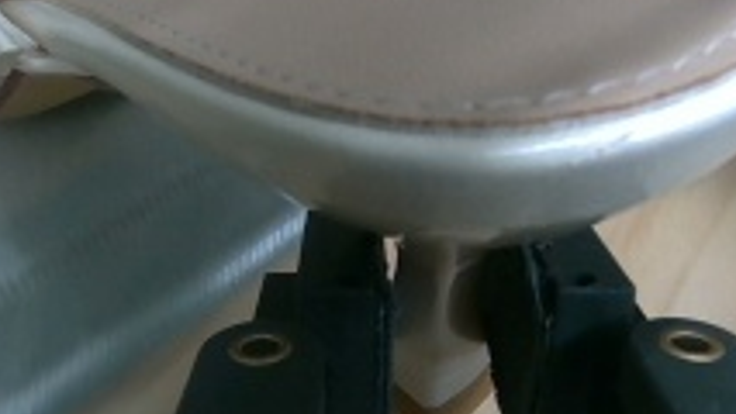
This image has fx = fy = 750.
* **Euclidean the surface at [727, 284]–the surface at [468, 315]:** 11.1 cm.
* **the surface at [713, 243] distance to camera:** 18.7 cm.
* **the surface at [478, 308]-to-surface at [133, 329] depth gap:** 4.7 cm.
